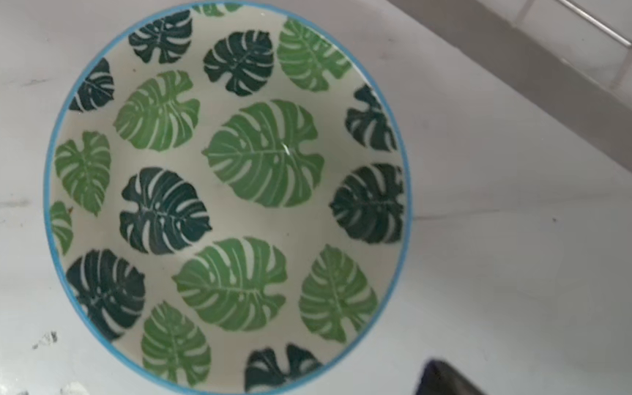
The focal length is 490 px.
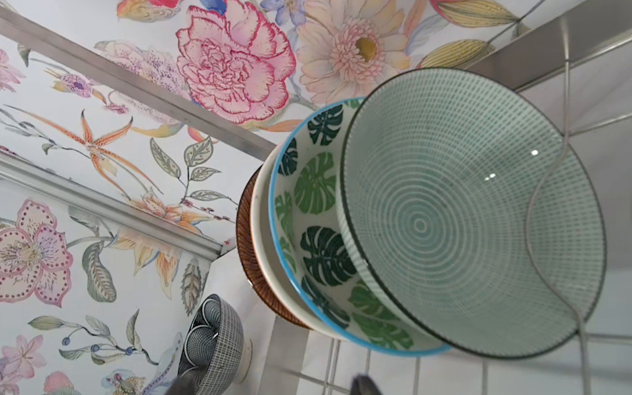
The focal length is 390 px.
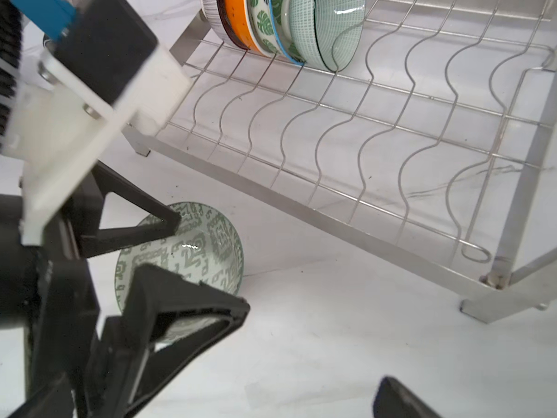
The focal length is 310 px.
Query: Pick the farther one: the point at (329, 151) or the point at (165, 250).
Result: The point at (329, 151).
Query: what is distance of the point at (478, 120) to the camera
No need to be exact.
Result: Around 35 centimetres.
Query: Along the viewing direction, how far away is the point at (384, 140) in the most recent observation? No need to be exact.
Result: Around 35 centimetres.
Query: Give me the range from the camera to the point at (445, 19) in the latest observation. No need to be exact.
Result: Around 38 centimetres.
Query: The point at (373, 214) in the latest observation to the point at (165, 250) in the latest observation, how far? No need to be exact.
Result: Around 21 centimetres.
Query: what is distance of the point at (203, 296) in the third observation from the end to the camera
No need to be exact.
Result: Around 20 centimetres.
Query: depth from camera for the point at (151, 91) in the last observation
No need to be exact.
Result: Around 12 centimetres.
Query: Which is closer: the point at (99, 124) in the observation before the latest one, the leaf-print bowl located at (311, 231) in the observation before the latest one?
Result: The leaf-print bowl located at (311, 231) in the observation before the latest one.
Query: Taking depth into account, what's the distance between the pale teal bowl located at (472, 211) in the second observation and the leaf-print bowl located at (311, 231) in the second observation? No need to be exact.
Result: Around 8 centimetres.
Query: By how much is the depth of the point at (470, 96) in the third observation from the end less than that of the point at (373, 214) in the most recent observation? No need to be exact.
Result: 8 centimetres.
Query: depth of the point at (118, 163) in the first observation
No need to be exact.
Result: Around 19 centimetres.
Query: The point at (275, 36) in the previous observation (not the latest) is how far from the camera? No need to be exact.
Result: Around 35 centimetres.
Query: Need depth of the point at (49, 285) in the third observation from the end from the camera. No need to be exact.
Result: Around 20 centimetres.
